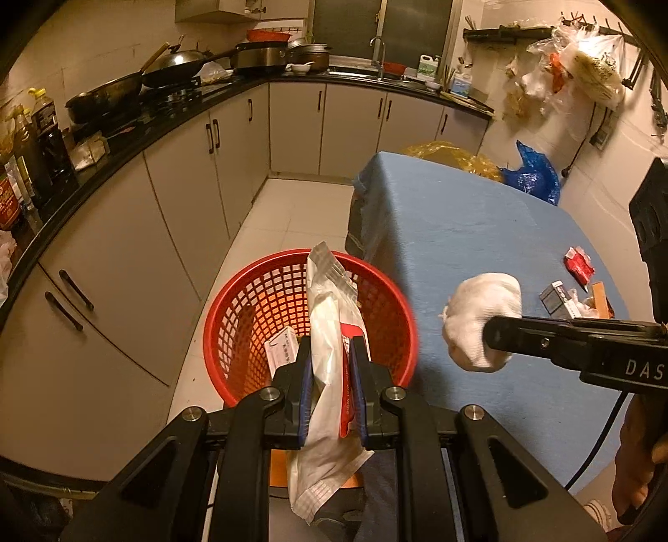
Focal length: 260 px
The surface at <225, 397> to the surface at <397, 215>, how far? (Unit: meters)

0.328 m

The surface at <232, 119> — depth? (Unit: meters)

0.918 m

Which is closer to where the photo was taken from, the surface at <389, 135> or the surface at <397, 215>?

the surface at <397, 215>

